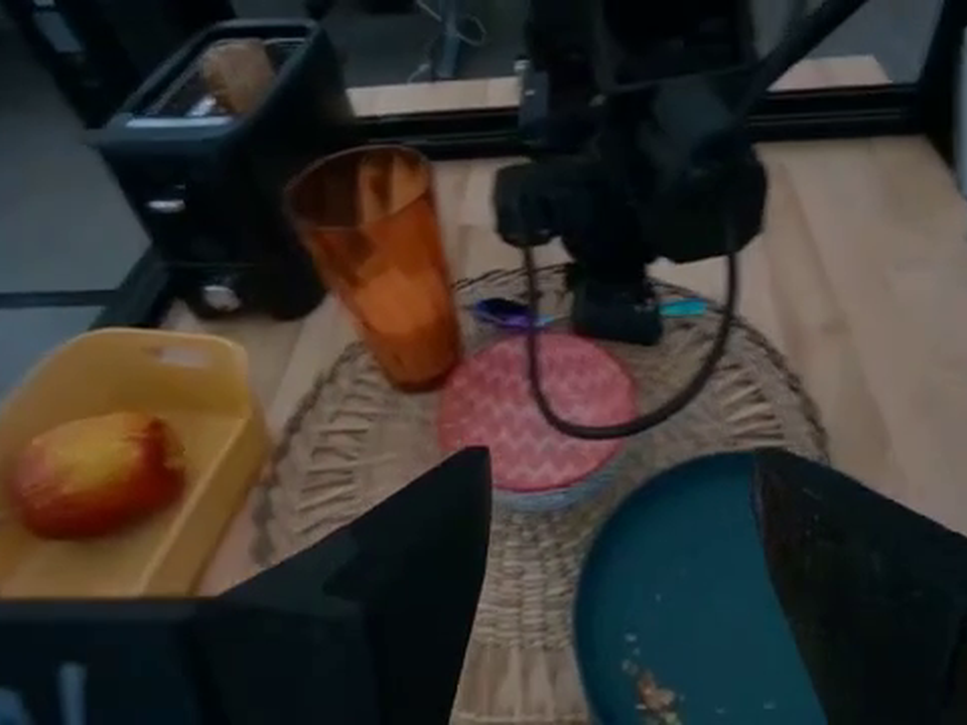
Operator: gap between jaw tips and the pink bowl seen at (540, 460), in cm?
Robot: 27
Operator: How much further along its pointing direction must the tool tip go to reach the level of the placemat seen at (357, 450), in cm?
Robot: 31
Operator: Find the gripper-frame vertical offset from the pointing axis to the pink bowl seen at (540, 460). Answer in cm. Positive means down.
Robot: 12
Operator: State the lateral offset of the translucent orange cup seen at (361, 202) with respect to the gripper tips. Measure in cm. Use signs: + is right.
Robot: -15
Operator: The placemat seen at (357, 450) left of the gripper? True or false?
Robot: true
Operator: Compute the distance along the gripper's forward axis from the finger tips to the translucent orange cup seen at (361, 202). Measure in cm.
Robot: 35
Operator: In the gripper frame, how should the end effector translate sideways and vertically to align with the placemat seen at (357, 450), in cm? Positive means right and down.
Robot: [-16, 15]
